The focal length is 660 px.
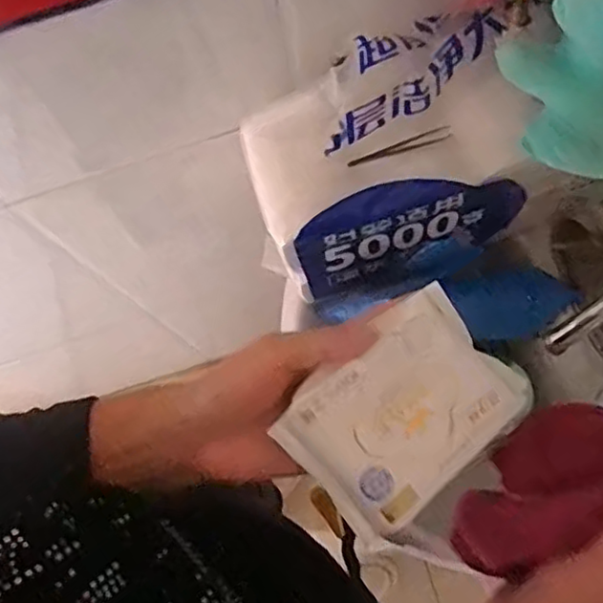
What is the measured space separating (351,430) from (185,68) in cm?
34.0

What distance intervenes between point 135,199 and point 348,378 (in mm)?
433

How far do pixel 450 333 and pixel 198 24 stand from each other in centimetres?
30.9

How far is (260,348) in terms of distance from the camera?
0.380 metres

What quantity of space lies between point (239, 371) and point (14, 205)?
0.387m

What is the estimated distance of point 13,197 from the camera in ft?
2.105

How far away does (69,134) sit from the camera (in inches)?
22.59

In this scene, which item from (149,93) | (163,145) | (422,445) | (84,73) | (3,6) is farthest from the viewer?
(163,145)

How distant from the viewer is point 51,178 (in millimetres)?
628

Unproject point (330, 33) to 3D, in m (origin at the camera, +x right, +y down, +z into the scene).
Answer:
(0.025, -0.228, 0.557)

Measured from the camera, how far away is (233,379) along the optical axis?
15.00 inches

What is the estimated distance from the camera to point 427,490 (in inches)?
13.97

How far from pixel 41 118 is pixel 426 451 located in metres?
0.402

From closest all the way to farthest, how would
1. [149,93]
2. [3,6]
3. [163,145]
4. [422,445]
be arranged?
[422,445], [3,6], [149,93], [163,145]

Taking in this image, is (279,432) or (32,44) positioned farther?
(32,44)

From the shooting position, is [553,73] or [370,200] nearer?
[553,73]

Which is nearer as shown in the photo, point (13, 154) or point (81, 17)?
point (81, 17)

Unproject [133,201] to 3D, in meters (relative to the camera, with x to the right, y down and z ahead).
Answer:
(-0.178, -0.107, 0.714)

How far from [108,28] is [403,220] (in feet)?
0.914

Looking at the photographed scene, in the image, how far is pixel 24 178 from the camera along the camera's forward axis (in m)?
0.615

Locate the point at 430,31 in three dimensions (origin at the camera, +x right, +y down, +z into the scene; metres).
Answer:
(0.107, -0.225, 0.538)

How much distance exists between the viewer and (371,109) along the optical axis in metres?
0.524

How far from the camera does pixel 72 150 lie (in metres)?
0.598
